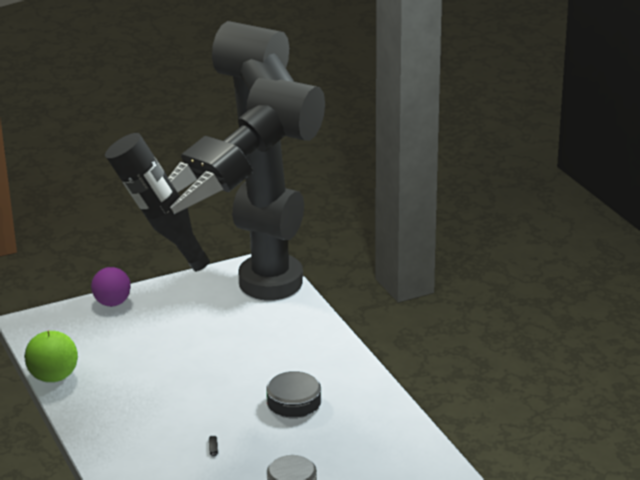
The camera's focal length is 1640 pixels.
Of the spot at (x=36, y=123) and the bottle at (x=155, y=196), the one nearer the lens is the bottle at (x=155, y=196).
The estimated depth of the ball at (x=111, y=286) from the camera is 2.75 meters.
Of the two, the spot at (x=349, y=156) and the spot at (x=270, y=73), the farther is the spot at (x=349, y=156).
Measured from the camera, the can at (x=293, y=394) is 2.50 meters away.
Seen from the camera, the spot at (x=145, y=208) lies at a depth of 2.42 meters.
